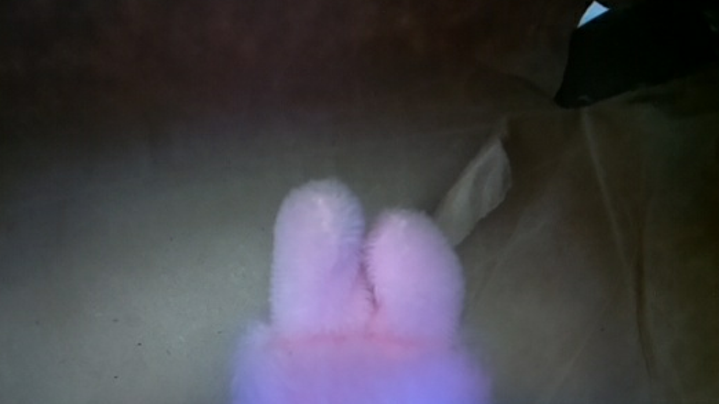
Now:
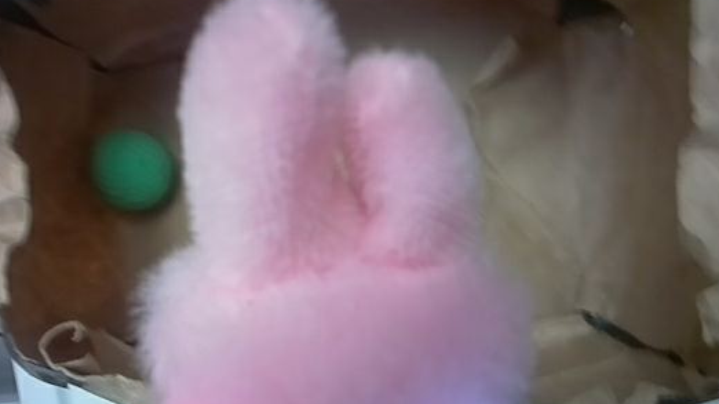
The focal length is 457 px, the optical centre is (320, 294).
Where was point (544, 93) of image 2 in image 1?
[566, 258]
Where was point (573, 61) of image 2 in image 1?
[619, 180]
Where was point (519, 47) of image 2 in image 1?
[493, 161]
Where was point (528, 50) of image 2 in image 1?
[512, 165]
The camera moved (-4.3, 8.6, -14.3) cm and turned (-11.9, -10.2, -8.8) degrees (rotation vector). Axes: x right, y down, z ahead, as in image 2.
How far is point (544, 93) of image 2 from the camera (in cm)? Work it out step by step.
Match in image 1: (566, 258)
Lens distortion: too large to triangulate
Depth by eye ~ 22.6 cm
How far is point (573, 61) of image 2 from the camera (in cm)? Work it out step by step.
Match in image 1: (619, 180)
Lens distortion: too large to triangulate
Depth by eye ~ 21.7 cm
